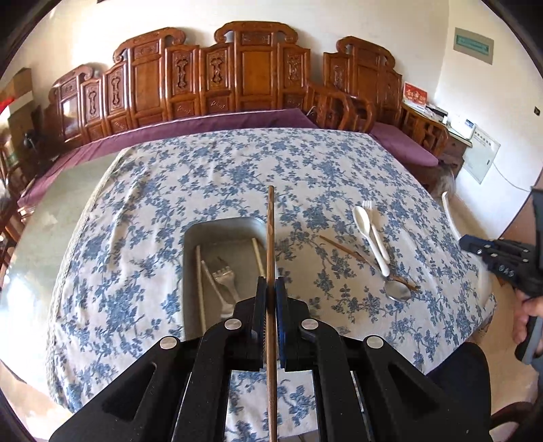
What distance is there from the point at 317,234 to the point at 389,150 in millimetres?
861

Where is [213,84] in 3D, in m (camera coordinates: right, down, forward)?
(-0.355, -0.894, 1.013)

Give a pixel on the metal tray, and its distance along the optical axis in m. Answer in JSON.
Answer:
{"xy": [190, 238], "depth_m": 0.295}

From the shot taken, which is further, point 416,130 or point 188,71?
point 416,130

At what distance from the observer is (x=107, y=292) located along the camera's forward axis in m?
0.256

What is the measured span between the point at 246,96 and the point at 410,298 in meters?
1.310

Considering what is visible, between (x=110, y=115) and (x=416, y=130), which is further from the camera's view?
(x=416, y=130)

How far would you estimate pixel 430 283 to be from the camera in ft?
1.001

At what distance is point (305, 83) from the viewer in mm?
1094

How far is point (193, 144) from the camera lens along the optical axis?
57.3 centimetres

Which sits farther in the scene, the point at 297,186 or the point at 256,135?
the point at 256,135

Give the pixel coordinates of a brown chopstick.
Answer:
(271, 238)

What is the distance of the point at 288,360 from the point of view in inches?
2.53

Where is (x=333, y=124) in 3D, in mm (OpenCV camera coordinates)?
(305, -527, 902)

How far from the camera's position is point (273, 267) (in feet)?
0.429

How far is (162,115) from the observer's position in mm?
1049

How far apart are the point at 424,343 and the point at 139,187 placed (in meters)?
0.667

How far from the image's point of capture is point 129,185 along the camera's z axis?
44.5 centimetres

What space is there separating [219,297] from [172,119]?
1.269 m
